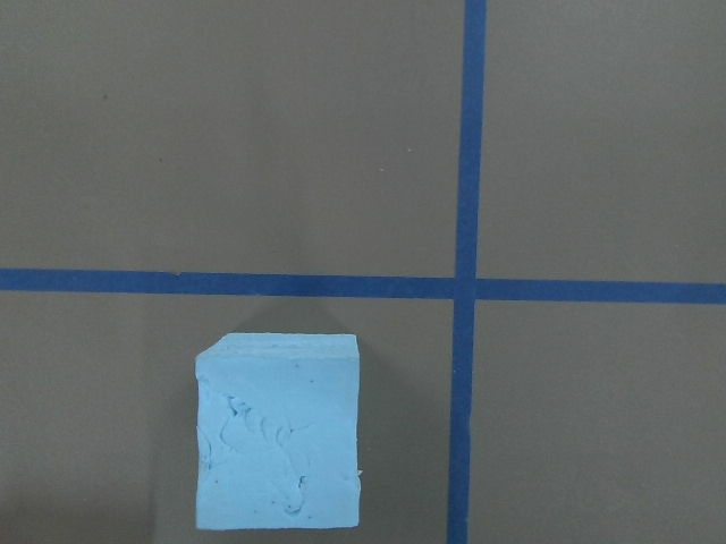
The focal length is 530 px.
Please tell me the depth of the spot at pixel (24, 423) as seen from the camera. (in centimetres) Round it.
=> 24 cm.
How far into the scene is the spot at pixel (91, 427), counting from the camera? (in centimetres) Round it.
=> 24 cm.
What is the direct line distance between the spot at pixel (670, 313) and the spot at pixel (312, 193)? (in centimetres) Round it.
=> 18 cm.
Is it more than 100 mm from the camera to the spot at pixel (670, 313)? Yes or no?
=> Yes.
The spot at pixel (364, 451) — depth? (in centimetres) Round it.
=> 25 cm.
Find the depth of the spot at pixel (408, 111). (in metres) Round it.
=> 0.24 m.
